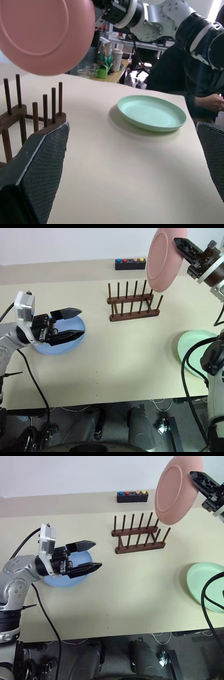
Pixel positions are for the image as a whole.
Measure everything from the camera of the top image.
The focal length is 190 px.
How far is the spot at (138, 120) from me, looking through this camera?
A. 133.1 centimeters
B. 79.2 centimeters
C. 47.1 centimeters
C
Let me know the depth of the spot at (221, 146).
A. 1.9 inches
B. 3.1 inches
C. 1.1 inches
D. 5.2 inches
B
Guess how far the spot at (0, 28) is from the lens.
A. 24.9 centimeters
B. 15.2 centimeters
A
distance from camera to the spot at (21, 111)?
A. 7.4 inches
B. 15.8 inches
B
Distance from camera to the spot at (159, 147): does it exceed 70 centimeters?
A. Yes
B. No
B
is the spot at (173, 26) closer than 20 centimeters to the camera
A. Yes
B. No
B
